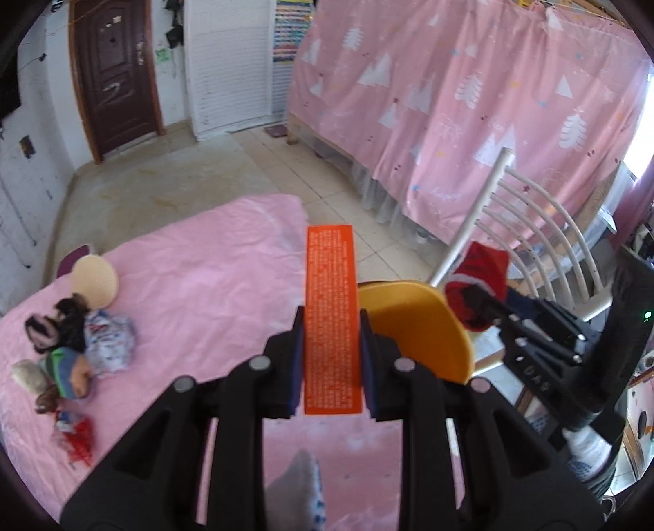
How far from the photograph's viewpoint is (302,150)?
1.887 meters

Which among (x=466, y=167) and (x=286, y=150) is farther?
(x=286, y=150)

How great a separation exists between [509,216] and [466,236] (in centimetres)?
53.0

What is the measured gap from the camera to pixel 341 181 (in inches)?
65.81

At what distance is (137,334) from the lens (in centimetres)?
18.5

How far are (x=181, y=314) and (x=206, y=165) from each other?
6.063 feet

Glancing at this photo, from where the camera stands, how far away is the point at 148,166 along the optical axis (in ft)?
5.420

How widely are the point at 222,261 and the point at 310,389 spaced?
18.8 cm

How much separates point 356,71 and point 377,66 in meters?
0.148

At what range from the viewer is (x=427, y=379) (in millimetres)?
67

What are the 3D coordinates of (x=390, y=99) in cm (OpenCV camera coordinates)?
(31.0, -81.7, 108.8)

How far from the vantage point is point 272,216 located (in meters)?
0.294

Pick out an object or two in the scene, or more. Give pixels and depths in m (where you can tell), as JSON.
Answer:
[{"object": "long orange box", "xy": [332, 311], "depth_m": 0.108}, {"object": "red cloth", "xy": [487, 274], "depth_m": 0.170}, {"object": "crumpled printed wrapper", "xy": [108, 339]}, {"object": "pink-covered table", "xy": [213, 262], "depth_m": 0.241}, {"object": "basin", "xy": [413, 327], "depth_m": 0.463}, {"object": "pink curtain", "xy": [470, 110], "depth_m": 0.847}]

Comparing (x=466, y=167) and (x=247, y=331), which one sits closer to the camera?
(x=247, y=331)

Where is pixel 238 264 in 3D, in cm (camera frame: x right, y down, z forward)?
(-9.3, 0.6, 24.2)

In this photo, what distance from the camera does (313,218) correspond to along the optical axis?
1414 mm

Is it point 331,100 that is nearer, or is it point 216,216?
point 216,216

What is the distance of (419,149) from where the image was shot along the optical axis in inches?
40.54
